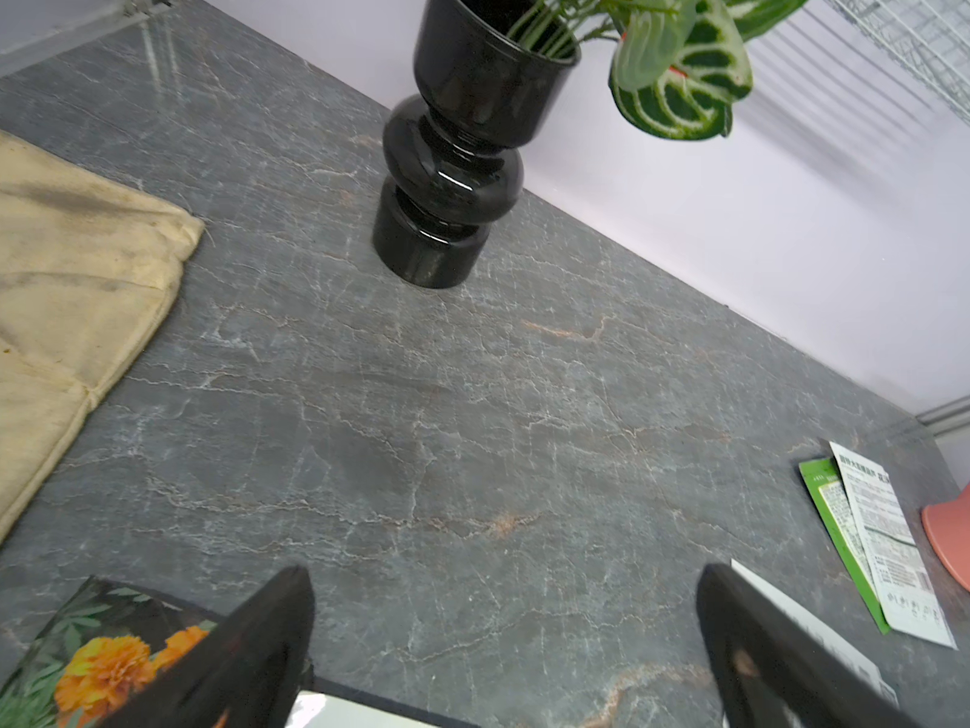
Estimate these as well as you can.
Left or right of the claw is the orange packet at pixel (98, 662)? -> left
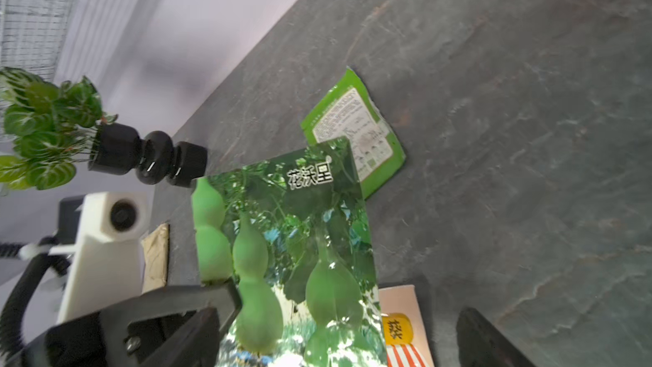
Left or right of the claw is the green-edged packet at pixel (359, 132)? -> right
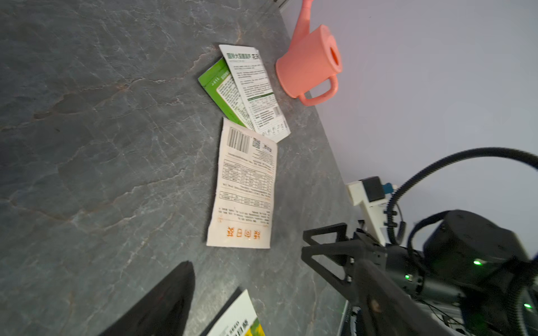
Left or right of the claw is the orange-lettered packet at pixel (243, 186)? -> left
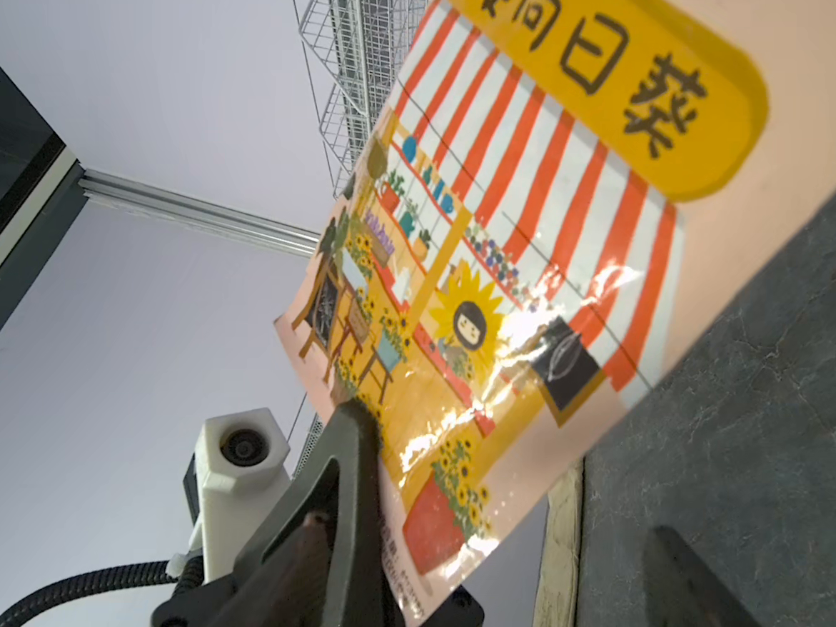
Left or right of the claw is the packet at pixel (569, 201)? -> right
